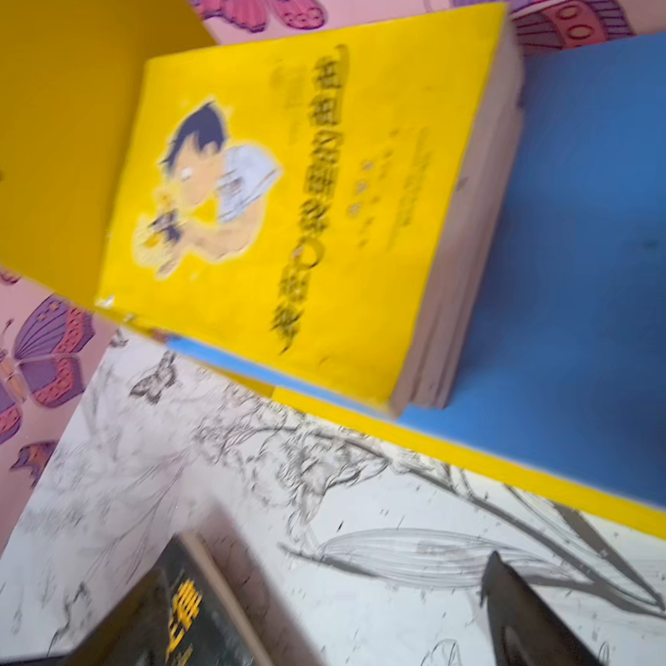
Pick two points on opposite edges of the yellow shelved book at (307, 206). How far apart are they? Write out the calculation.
True size ≈ 14.6 cm
Opposite edges: (272, 370), (347, 28)
Size in pixels = √((347 - 272)² + (370 - 28)²) = 350 px
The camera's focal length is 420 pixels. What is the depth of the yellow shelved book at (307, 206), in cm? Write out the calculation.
Depth = focal length × true size / size in pixels = 420 × 14.6 / 350 = 17.5 cm
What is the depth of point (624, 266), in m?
0.174
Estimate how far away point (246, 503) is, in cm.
39.9
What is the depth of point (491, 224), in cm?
20.2
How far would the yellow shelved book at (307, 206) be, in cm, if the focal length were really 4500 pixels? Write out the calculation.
Depth = focal length × true size / size in pixels = 4500 × 14.6 / 350 = 187.7 cm
